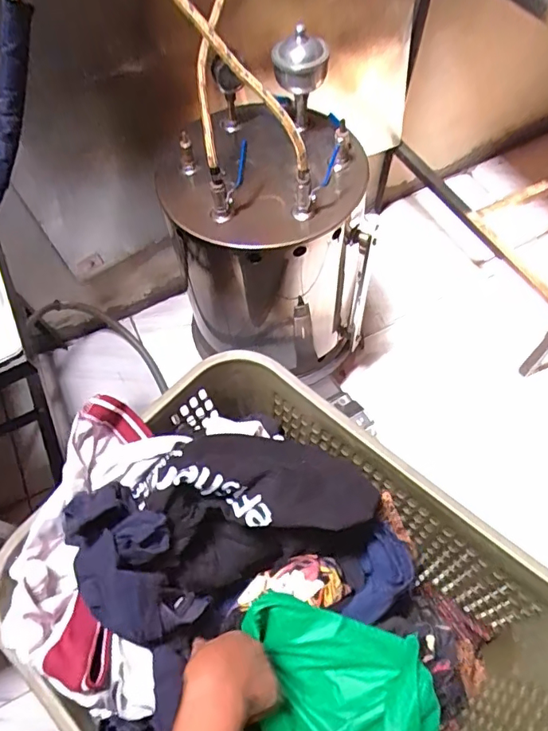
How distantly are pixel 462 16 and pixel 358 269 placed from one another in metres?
0.771

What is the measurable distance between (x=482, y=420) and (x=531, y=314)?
1.021 ft

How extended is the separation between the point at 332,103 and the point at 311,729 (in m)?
1.162

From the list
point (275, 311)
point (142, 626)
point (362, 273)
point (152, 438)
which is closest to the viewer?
point (142, 626)

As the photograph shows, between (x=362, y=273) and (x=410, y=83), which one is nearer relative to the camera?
(x=362, y=273)

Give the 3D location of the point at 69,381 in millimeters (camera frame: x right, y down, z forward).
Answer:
(-581, 44, 1449)

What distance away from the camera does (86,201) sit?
1129mm

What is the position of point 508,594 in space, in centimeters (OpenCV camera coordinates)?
(26.5, 25.9, 57.6)

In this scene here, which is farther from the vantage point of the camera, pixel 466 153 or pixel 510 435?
pixel 466 153

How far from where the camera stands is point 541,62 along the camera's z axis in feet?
4.669

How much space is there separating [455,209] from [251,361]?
126.7 centimetres

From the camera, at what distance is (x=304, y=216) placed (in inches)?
33.47

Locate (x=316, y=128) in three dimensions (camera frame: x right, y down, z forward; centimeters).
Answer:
(8.0, -44.7, 96.2)

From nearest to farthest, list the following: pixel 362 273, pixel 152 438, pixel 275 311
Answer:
pixel 152 438 → pixel 362 273 → pixel 275 311

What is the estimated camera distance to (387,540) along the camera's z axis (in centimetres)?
62.0

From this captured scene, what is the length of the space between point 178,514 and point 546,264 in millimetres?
1397

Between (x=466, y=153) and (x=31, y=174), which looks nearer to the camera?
(x=31, y=174)

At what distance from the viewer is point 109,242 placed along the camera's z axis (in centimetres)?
125.1

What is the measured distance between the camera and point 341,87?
1.152m

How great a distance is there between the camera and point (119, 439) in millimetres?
608

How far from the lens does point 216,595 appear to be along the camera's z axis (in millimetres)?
583

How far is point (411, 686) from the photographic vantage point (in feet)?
1.588

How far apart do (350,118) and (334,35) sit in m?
0.185
